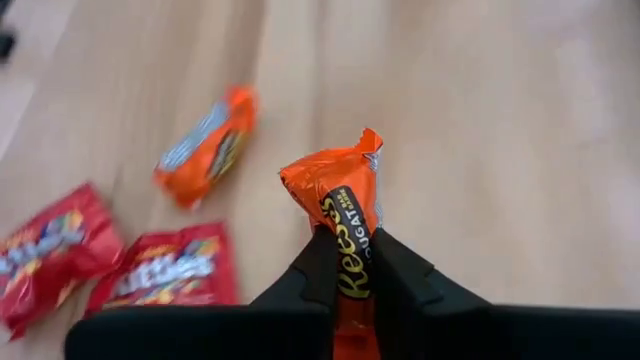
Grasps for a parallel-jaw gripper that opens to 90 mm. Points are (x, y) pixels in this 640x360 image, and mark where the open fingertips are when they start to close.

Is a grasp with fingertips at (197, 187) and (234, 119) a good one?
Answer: No

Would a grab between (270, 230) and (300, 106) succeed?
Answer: No

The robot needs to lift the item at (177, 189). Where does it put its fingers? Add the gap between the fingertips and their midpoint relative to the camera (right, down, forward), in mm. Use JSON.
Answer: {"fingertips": [[183, 134], [251, 170]], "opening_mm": 48, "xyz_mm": [-62, -18, 190]}

